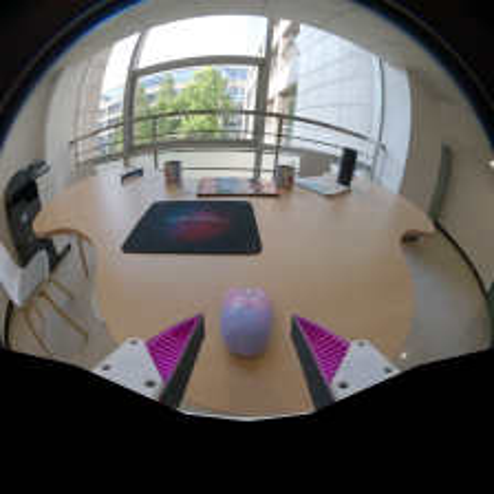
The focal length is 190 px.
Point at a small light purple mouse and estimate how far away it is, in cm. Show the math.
Position in the image: (245, 312)
Opposite edges: (221, 320), (270, 320)
Size in pixels = 270 - 221 = 49 px
True size ≈ 5.6 cm
Distance from the camera = focal length · true size / size in pixels = 190 · 5.6 / 49 = 21.7 cm
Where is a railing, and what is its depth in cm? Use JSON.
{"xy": [290, 135], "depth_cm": 171.8}
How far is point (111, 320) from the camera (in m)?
0.21
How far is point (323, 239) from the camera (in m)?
0.43
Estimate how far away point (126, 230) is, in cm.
39.9
